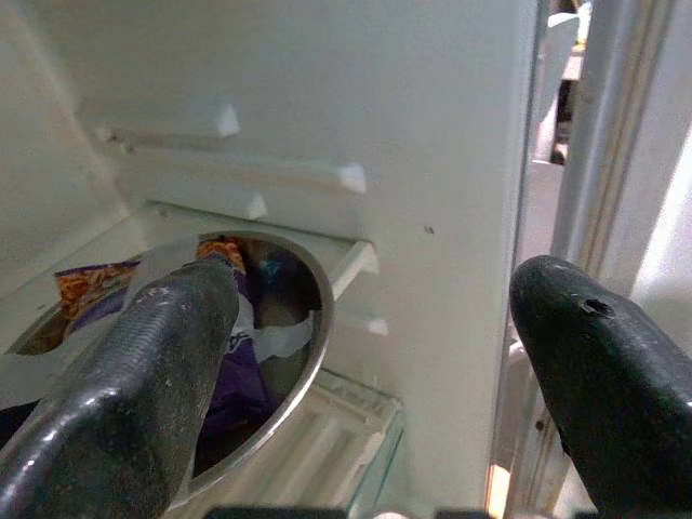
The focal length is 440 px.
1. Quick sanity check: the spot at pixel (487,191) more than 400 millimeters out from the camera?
no
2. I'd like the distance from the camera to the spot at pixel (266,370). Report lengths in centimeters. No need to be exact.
19 centimeters
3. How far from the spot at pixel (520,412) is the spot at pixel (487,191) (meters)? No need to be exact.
0.20 meters
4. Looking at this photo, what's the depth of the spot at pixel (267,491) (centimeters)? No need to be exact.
35 centimeters
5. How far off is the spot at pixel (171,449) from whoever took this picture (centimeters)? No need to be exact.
7 centimeters
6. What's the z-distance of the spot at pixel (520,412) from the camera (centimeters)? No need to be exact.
34 centimeters
